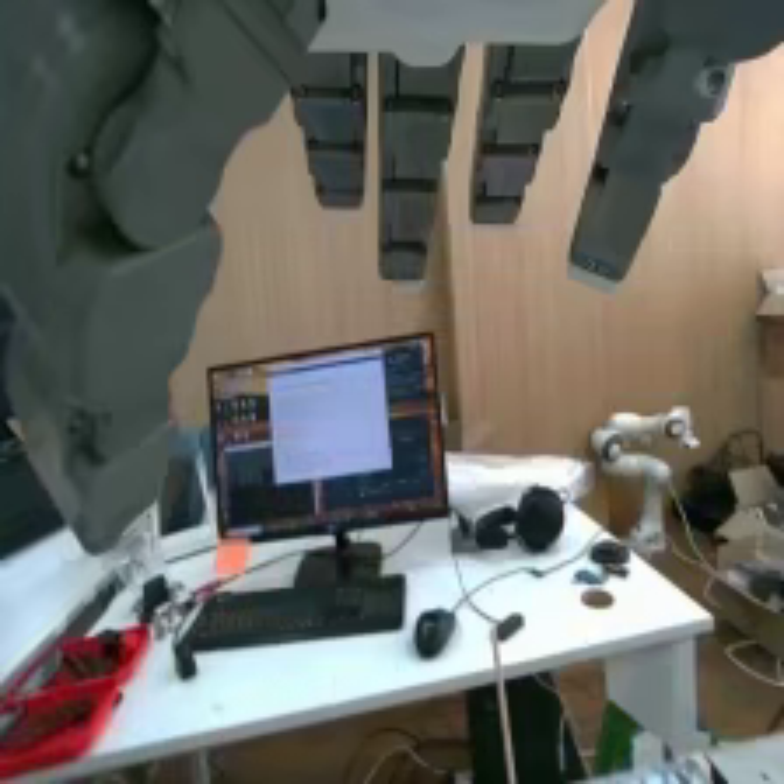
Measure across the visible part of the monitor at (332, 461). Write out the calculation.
Physical span ≈ 54.0 cm
Edge pixels: (214, 472), (444, 452)
Span in pixels = √((444 − 214)² + (472 − 452)²) = 231 px
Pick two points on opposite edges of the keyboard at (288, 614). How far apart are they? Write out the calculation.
Physical span ≈ 42.8 cm
Edge pixels: (195, 624), (404, 602)
Span in pixels = √((404 − 195)² + (624 − 602)²) = 210 px
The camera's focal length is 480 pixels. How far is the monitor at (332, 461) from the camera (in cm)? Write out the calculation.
Depth = focal length × physical span / span in pixels = 480 × 54.0 / 231 = 112.2 cm
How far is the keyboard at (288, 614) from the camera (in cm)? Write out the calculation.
Depth = focal length × physical span / span in pixels = 480 × 42.8 / 210 = 97.8 cm
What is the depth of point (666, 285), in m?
2.740
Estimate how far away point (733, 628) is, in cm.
211.1
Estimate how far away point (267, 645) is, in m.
0.905
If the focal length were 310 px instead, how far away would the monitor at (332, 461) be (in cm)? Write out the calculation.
Depth = focal length × physical span / span in pixels = 310 × 54.0 / 231 = 72.5 cm
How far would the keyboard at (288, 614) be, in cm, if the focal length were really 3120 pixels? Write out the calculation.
Depth = focal length × physical span / span in pixels = 3120 × 42.8 / 210 = 635.9 cm
